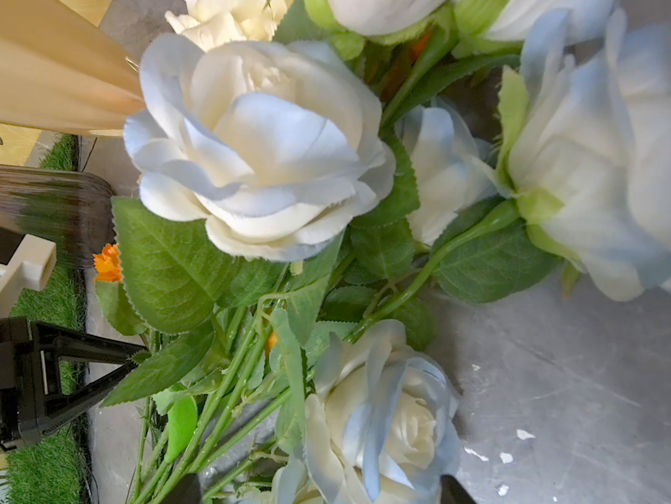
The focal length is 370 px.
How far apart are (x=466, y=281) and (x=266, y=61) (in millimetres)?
95

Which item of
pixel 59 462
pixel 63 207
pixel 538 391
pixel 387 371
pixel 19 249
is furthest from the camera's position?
pixel 59 462

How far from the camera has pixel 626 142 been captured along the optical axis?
3.97 inches

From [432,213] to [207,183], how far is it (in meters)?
0.078

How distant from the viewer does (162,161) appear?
0.316ft

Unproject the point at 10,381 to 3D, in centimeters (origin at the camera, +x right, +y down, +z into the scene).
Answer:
(-20.1, 7.4, 21.2)

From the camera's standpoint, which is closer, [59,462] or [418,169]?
[418,169]

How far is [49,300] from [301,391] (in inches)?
20.01

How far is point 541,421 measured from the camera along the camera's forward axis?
160mm

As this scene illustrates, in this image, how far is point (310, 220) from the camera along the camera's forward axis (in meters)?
0.104

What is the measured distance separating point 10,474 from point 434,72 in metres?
0.787

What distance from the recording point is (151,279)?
0.368 ft

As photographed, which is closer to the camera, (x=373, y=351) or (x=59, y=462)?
(x=373, y=351)

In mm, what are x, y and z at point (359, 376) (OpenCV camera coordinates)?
(9, 45, 141)

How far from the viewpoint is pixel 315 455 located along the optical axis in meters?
0.139

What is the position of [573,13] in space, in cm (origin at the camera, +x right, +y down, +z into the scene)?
(6.9, -6.5, 12.0)

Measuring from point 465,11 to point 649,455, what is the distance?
0.160 meters

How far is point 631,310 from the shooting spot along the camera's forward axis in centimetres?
14.9

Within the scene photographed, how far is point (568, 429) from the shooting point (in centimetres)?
15.4

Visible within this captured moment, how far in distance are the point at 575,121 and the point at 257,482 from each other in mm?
244

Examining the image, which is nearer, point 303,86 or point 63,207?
point 303,86

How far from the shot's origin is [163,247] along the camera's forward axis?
11.0cm

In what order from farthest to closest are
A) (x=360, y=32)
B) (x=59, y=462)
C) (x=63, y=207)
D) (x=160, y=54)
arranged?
(x=59, y=462), (x=63, y=207), (x=360, y=32), (x=160, y=54)
